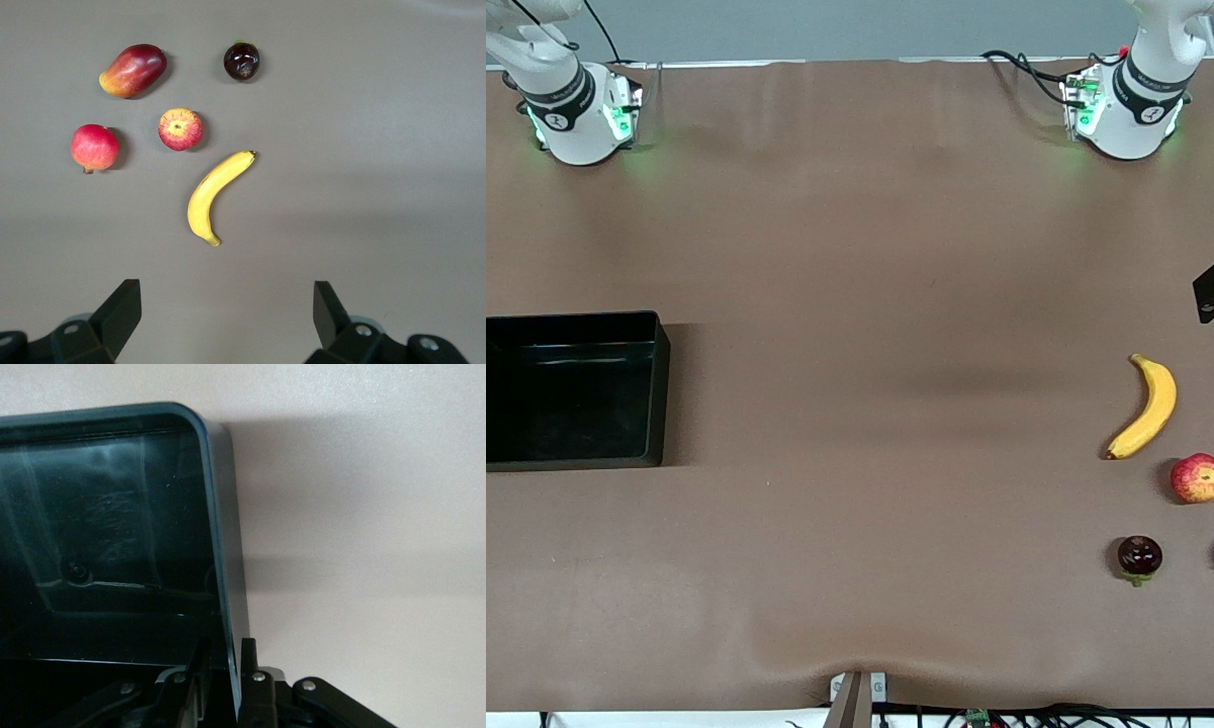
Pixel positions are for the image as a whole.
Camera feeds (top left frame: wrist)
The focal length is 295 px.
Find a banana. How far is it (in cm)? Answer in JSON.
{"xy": [215, 189], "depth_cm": 52.2}
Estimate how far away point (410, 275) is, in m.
0.57
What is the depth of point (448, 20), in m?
0.51
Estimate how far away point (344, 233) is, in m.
0.56
